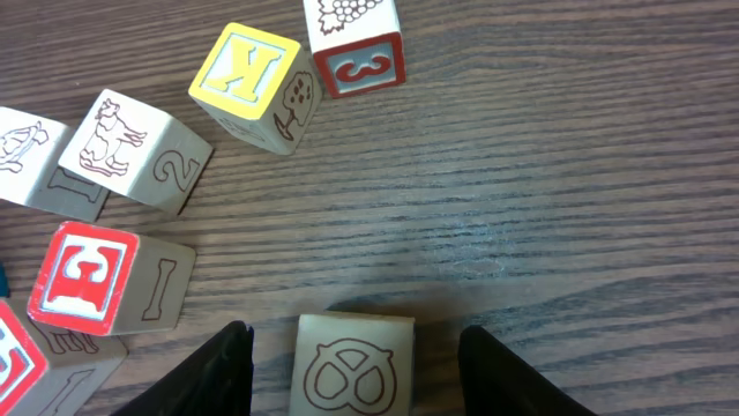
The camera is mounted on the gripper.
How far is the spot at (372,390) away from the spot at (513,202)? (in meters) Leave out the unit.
0.077
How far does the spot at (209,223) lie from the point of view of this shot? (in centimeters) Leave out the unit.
14.2
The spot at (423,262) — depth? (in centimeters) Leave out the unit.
12.8
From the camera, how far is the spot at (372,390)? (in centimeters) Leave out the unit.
9.0
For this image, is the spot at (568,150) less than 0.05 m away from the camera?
No.
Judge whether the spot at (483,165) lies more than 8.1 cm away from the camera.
Yes.
